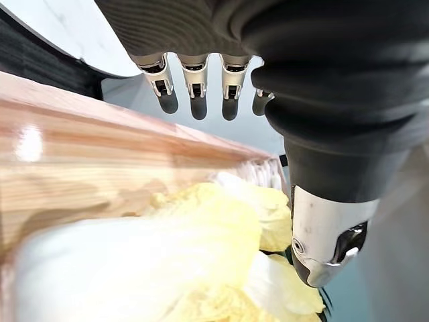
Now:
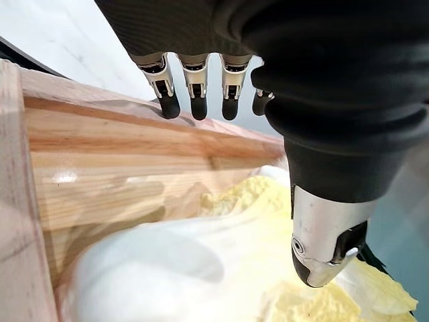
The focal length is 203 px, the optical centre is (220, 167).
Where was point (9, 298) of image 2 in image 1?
out of view
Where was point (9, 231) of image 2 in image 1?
out of view
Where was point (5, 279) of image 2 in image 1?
out of view
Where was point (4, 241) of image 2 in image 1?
out of view
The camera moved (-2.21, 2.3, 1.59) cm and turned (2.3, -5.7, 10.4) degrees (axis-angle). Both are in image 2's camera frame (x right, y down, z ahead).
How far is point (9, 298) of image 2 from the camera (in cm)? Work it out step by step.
Match in image 1: out of view, so can't triangulate
Depth by eye ≈ 7.6 cm
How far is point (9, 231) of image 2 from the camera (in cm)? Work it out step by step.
Match in image 1: out of view, so can't triangulate
Depth by eye ≈ 8.3 cm
